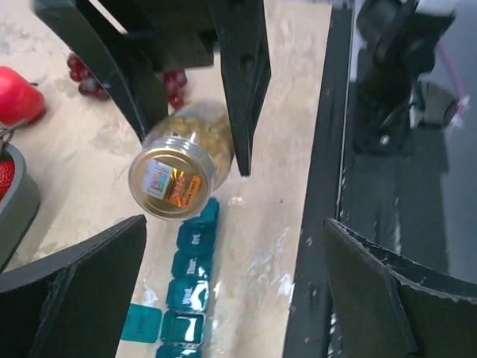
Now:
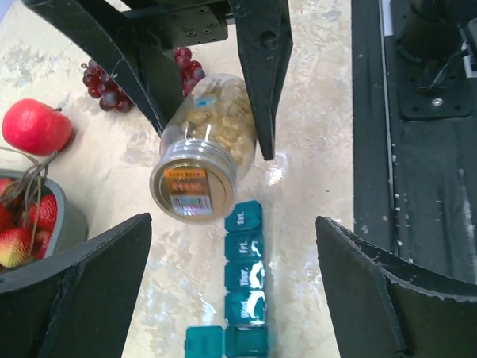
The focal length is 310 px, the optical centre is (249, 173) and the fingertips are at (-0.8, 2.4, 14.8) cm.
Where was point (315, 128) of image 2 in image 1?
[279, 146]
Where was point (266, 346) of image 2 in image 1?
[201, 334]
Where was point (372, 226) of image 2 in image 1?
[317, 237]
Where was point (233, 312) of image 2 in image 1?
[174, 299]
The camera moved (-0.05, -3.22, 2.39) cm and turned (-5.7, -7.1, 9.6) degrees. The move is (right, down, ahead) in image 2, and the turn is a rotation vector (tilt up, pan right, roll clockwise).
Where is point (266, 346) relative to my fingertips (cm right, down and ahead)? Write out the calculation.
In image 1: (201, 334)
Lens distortion: small
Corrected for the turn = (201, 334) rotated by (5.7, 7.1, -9.6) degrees = (264, 298)
Parallax in y = 298 - 346 = -48 px
Pixels from centre = 298 - 173 = 125 px
Depth = (focal length * move down - pixels from centre * move ahead) / parallax = (310 * (-3.22) - 125 * 2.39) / (-48) = (-998.2 - 298.75) / (-48) = -1296.95 / (-48) = 27.0 cm
Right of the camera = (x - centre x) * depth / focal length = (266 - 249) * 27.0 / 310 = 1.5 cm
Down from the camera = (y - centre y) * depth / focal length = (346 - 173) * 27.0 / 310 = 15.1 cm
Offset = (right, down, depth) - fingertips = (1.5, 15.1, 27.0) - (-0.8, 2.4, 14.8) = (2.3, 12.7, 12.2) cm
Between the fingers? no
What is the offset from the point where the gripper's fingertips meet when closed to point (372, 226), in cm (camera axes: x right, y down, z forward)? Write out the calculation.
In image 1: (317, 237)
Lens distortion: small
Corrected for the turn = (317, 237) rotated by (5.7, 7.1, -9.6) degrees = (365, 192)
Parallax in y = 192 - 226 = -34 px
Pixels from centre = 192 - 173 = 19 px
Depth = (focal length * move down - pixels from centre * move ahead) / parallax = (310 * (-3.22) - 19 * 2.39) / (-34) = (-998.2 - 45.41) / (-34) = -1043.61 / (-34) = 30.7 cm
Right of the camera = (x - centre x) * depth / focal length = (372 - 249) * 30.7 / 310 = 12.2 cm
Down from the camera = (y - centre y) * depth / focal length = (226 - 173) * 30.7 / 310 = 5.2 cm
Offset = (right, down, depth) - fingertips = (12.2, 5.2, 30.7) - (-0.8, 2.4, 14.8) = (13.0, 2.8, 15.9) cm
Between the fingers? no
